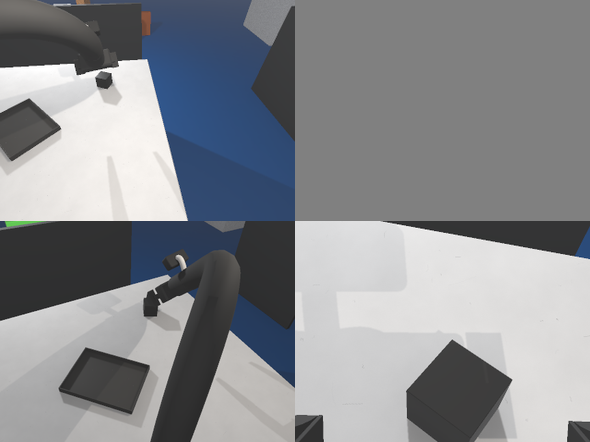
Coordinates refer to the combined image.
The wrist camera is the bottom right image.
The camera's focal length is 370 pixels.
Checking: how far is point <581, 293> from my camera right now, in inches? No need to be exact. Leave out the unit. 13
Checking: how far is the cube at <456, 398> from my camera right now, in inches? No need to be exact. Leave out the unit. 8
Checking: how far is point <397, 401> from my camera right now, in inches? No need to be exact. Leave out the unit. 10
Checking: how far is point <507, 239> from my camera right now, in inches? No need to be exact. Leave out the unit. 30
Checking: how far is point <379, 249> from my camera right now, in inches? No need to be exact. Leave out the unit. 13
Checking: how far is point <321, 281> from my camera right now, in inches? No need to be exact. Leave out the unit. 12
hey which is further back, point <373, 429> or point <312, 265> point <312, 265>
